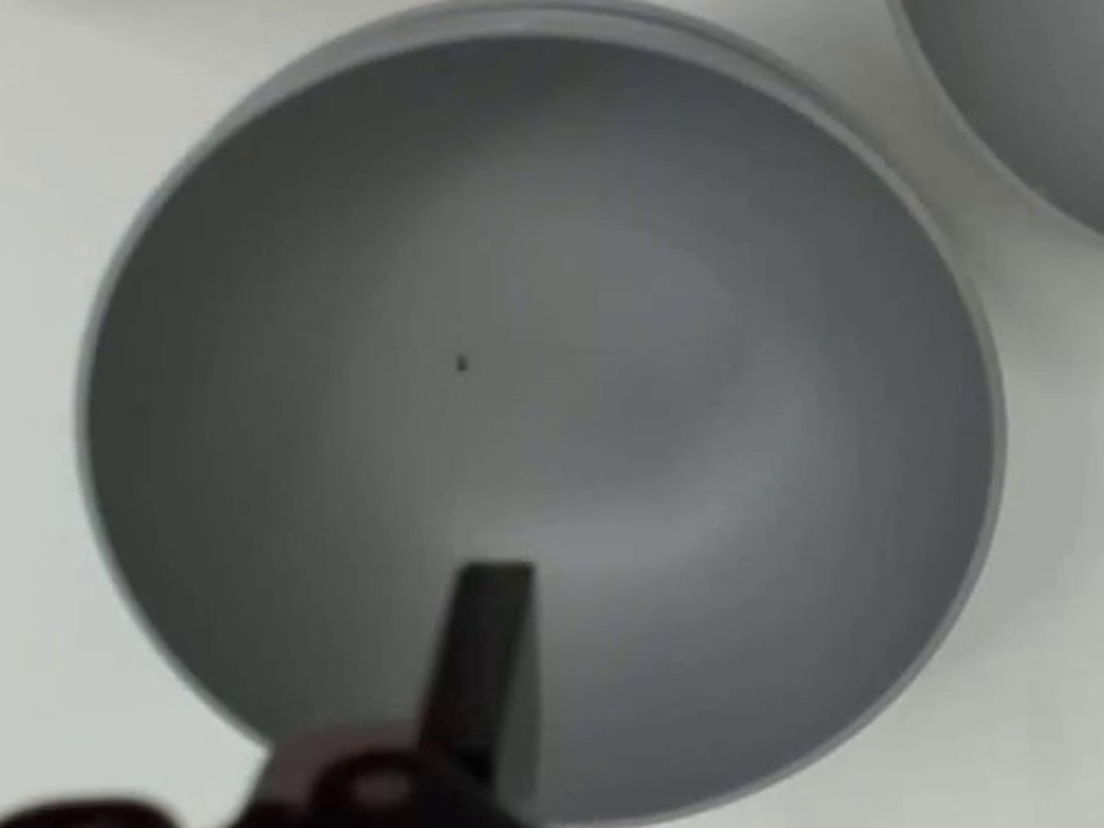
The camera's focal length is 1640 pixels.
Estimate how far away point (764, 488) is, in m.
0.357
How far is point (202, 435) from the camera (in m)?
0.346
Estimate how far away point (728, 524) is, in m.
0.365
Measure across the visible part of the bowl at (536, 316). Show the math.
Real span ≈ 16.5 cm
Edges: (113, 275), (987, 526)
Span in the image = sqrt((987 - 113)^2 + (526 - 275)^2) = 909 px
